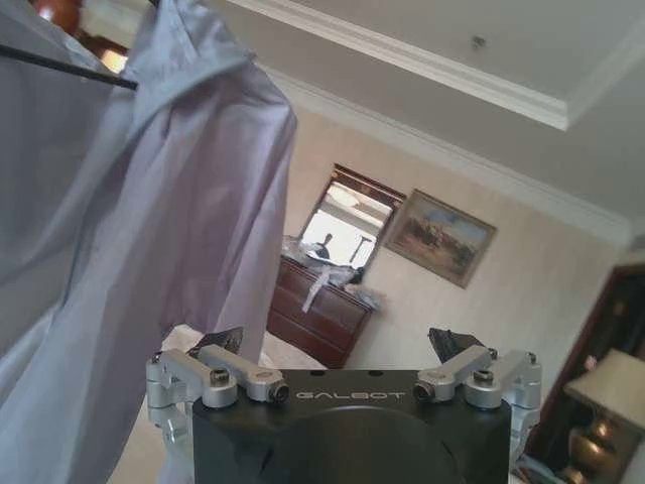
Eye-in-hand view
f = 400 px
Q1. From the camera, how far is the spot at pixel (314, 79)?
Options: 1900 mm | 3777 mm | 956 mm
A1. 3777 mm

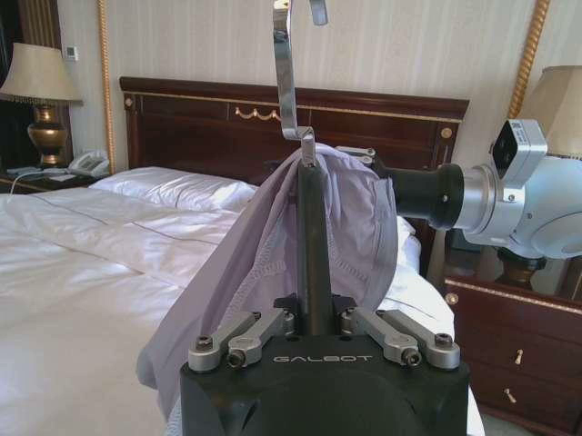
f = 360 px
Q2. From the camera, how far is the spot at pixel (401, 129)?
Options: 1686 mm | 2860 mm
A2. 1686 mm

